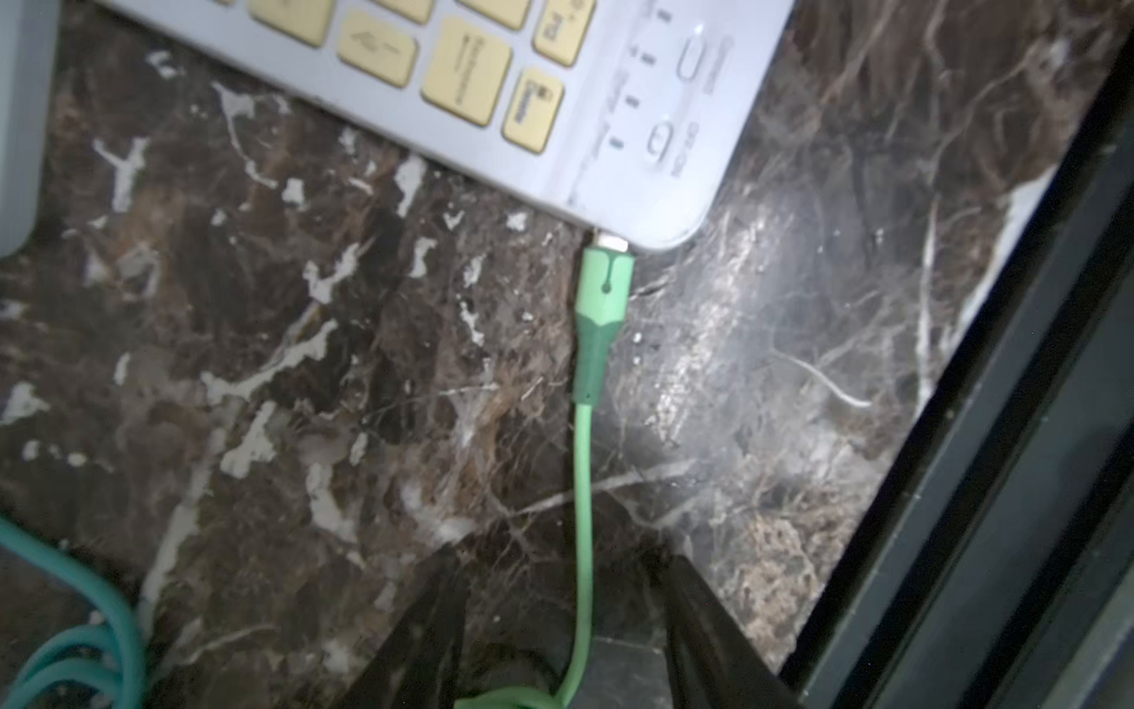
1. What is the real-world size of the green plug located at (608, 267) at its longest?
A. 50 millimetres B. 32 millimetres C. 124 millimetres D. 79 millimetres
B
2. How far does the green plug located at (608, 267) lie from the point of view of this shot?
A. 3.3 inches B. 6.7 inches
A
